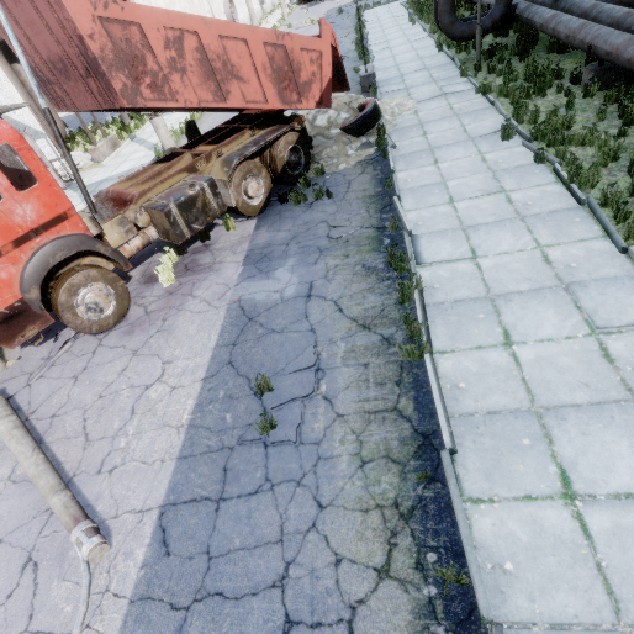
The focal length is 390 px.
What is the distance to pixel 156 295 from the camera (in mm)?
8322

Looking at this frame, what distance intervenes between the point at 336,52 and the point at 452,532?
10921mm

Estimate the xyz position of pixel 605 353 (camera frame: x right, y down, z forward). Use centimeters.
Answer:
(347, 45, 476)

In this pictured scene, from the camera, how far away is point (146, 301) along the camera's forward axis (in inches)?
324

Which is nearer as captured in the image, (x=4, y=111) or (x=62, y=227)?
(x=62, y=227)

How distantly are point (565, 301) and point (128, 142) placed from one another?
20.5m

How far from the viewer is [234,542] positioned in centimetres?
418

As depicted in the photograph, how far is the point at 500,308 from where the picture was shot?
5697 millimetres

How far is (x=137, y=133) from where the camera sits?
796 inches

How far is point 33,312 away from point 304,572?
5.93 meters

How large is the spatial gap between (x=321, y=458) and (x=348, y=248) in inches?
174

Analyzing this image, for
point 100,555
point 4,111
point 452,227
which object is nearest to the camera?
point 100,555

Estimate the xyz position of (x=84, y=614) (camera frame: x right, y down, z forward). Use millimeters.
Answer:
(-2306, 2959, 3838)

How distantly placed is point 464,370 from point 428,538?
2.11 meters

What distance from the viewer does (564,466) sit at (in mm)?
3941

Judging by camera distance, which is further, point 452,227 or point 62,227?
point 452,227

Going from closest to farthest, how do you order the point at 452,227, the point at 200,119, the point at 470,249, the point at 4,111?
the point at 470,249
the point at 452,227
the point at 4,111
the point at 200,119

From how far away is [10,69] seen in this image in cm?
1612

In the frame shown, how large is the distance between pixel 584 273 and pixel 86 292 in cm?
824

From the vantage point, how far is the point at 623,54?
8.80 meters

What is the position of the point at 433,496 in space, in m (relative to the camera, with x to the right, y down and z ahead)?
(1.20, 1.86, 4.03)

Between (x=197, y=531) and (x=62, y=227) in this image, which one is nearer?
(x=197, y=531)

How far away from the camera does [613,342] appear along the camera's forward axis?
4.85 meters
